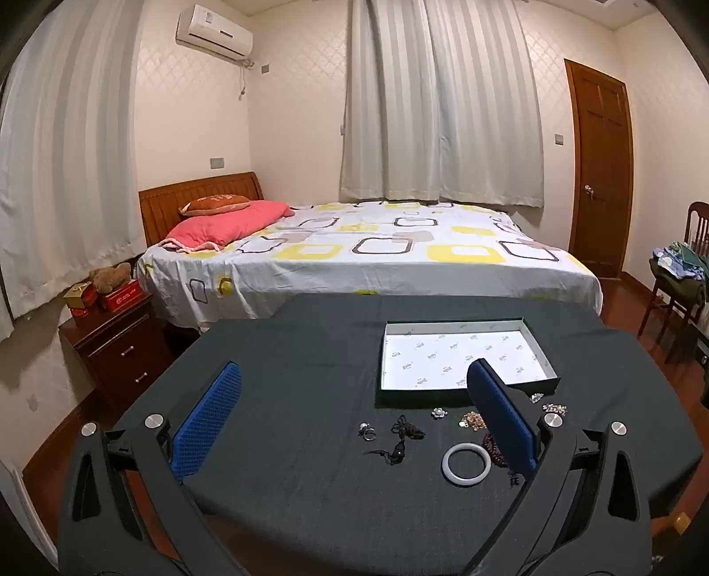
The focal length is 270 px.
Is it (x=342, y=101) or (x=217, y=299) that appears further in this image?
(x=342, y=101)

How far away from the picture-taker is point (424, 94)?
165.3 cm

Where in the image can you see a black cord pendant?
[403,432]

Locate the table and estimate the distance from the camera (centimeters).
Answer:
[288, 443], 35.3 centimeters

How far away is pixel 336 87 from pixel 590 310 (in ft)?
7.55

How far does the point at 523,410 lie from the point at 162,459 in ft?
0.36

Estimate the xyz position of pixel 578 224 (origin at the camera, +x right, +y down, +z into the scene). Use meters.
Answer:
(1.985, -0.551, 1.779)

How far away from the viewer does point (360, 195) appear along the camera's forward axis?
2122 mm

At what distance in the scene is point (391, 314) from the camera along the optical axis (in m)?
0.72

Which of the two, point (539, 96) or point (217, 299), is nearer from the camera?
point (217, 299)

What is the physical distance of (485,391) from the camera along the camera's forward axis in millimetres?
91

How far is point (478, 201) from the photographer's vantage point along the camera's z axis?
6.199 ft

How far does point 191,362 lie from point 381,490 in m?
0.49

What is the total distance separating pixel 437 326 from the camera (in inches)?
22.79

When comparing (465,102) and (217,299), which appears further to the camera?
(465,102)

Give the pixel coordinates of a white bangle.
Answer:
[466, 463]

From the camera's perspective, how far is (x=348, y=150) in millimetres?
2012

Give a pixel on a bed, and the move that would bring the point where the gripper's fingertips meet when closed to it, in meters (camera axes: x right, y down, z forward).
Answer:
(368, 257), offset (0.045, -0.131, 0.776)

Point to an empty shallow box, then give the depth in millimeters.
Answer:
(461, 355), 511 millimeters

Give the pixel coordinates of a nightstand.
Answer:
[115,341]

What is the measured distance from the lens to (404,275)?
830 mm

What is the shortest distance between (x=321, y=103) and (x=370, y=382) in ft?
7.45

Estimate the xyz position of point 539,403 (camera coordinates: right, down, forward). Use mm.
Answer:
(318, 201, 359)
